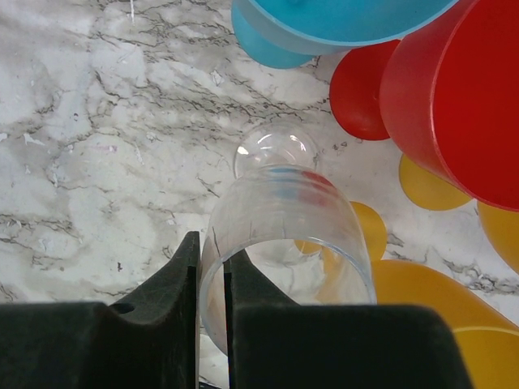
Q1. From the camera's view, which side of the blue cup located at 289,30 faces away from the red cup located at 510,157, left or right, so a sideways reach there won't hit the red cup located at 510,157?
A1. left

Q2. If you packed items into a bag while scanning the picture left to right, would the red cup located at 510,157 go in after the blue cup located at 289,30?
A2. yes

